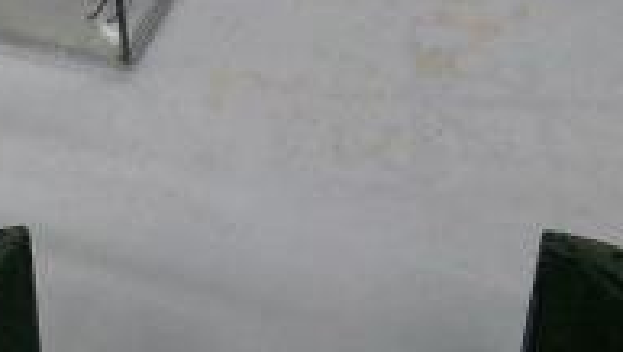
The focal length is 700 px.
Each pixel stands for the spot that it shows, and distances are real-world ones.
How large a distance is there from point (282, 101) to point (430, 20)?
1.84 inches

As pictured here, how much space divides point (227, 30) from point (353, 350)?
0.287 feet

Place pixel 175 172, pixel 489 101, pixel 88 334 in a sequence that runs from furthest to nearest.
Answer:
pixel 489 101 > pixel 175 172 > pixel 88 334

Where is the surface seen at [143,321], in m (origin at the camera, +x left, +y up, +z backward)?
(0.030, -0.026, -0.122)

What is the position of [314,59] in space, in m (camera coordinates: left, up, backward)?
(0.000, 0.027, -0.169)

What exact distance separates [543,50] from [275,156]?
7.3 centimetres

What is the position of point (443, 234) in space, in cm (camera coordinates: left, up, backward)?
(-2.5, -1.2, -14.1)

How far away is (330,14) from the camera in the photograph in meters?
0.18

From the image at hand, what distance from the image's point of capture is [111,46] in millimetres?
166

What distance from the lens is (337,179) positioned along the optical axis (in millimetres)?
147

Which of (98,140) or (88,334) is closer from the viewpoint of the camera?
(88,334)

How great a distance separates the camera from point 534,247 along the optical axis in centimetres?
14.1

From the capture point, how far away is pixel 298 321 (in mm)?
125

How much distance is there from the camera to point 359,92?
0.537 ft

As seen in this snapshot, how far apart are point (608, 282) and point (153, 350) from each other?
0.239ft

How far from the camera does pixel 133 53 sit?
16.4 centimetres

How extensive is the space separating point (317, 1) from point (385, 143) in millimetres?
49

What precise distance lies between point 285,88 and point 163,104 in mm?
28

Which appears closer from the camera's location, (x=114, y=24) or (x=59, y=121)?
(x=59, y=121)

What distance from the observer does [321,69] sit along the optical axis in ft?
0.55

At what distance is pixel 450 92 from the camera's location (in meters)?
0.17

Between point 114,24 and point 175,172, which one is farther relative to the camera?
point 114,24

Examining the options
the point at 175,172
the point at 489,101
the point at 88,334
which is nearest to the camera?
the point at 88,334
